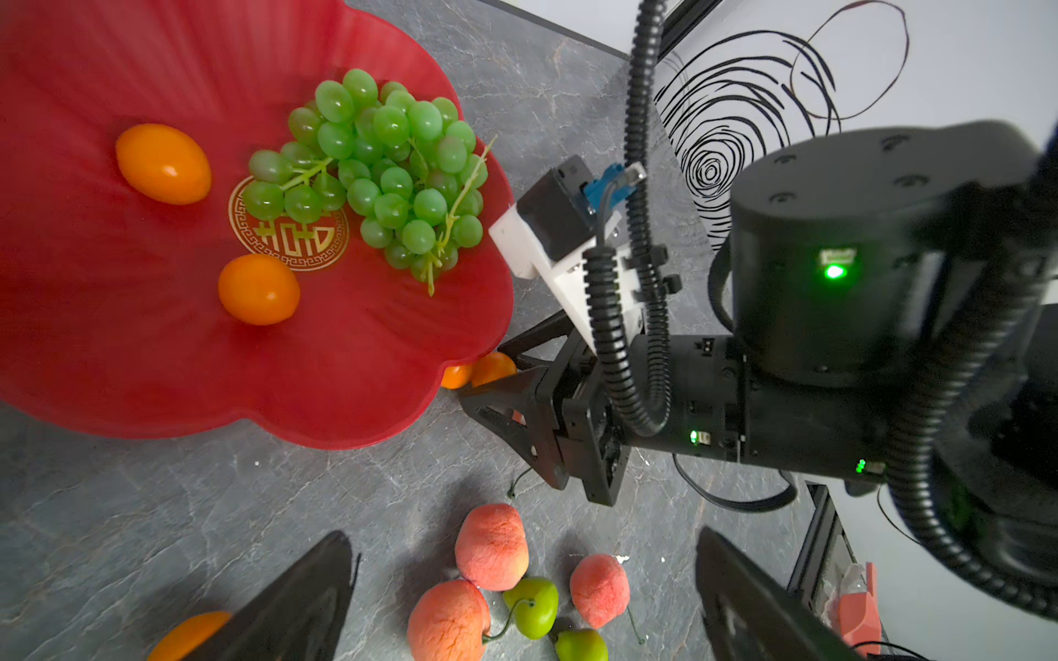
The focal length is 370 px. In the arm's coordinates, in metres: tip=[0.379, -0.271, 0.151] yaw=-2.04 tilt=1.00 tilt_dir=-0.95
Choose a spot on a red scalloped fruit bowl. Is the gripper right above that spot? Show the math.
Red scalloped fruit bowl: at (127, 354)
Going straight down, the gripper lands at: (365, 520)
Gap right in the image ≈ -0.105 m
Gap up in the image ≈ 0.060 m
Image right, in the arm's axes = (cos(yaw), sin(yaw)) = (cos(-2.04), sin(-2.04)) = (-0.452, -0.892)
Image up, in the arm's axes = (-sin(yaw), cos(yaw)) = (0.892, -0.452)
Move = gap right × image right + gap up × image up = -0.105 × (-0.452, -0.892) + 0.060 × (0.892, -0.452) = (0.101, 0.067) m
New position = tip + move = (0.379, -0.271) + (0.101, 0.067) = (0.480, -0.204) m
Length of the move = √(0.101² + 0.067²) = 0.121 m
Lined up (within 0.02 m)? 0.121 ≥ 0.02, so no
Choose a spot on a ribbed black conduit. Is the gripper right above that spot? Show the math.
Ribbed black conduit: at (604, 304)
Going straight down, the gripper lands at: (365, 520)
Gap right in the image ≈ 0.017 m
Gap up in the image ≈ 0.062 m
Image right, in the arm's axes = (cos(yaw), sin(yaw)) = (cos(-2.04), sin(-2.04)) = (-0.452, -0.892)
Image up, in the arm's axes = (-sin(yaw), cos(yaw)) = (0.892, -0.452)
Move = gap right × image right + gap up × image up = 0.017 × (-0.452, -0.892) + 0.062 × (0.892, -0.452) = (0.048, -0.043) m
New position = tip + move = (0.379, -0.271) + (0.048, -0.043) = (0.427, -0.314) m
Length of the move = √(0.048² + (-0.043)²) = 0.064 m
Lined up (within 0.02 m)? 0.064 ≥ 0.02, so no
